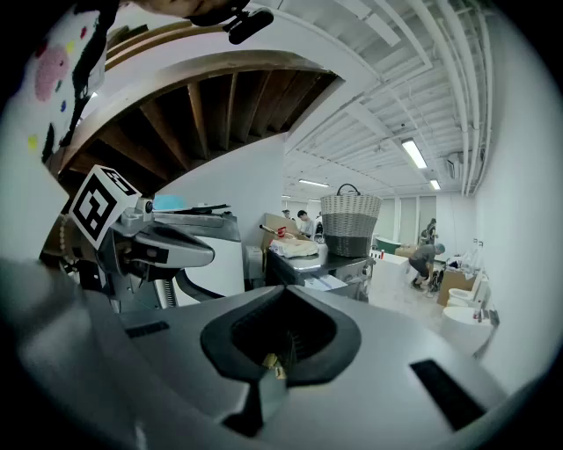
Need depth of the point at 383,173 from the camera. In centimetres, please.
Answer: 319.8 centimetres
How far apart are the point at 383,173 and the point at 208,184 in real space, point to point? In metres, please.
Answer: 4.273 metres
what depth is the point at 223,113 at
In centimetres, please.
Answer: 87.5 centimetres
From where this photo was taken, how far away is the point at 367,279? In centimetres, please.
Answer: 73.1 centimetres
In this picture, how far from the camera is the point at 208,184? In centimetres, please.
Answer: 156.9 centimetres
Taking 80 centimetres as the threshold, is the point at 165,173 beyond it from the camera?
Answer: Yes
